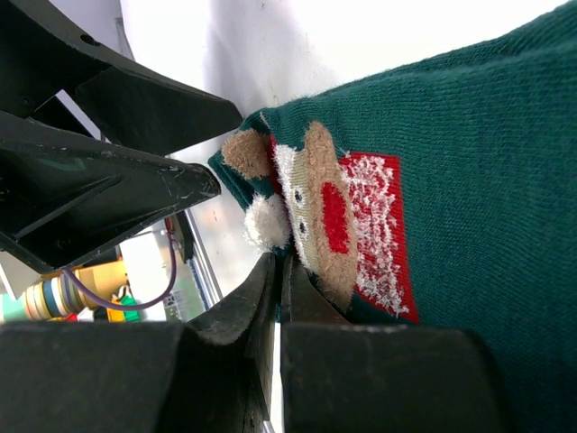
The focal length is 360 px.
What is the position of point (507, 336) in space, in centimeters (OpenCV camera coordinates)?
(3.6, 2.1, 6.0)

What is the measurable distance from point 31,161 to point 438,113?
141mm

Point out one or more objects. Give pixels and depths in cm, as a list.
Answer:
- dark green sock (470,162): 5.8 cm

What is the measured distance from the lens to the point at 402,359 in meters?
0.032

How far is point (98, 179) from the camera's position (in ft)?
0.443

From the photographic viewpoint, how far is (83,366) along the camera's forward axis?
0.031 metres

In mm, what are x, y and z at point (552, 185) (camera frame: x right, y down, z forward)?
(35, -4, 48)

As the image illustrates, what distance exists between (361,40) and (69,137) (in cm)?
10.6

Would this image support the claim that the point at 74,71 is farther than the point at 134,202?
Yes

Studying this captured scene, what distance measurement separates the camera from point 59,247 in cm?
15.1

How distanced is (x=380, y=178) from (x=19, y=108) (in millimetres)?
167

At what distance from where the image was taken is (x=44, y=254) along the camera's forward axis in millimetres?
145

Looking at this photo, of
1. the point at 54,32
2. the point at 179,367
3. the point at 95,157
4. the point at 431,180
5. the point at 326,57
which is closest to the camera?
the point at 179,367

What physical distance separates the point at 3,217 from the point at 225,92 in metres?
0.115

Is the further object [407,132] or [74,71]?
[74,71]

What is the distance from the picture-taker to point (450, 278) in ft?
0.223

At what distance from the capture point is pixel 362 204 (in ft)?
0.286

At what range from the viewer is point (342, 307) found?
4.25 inches
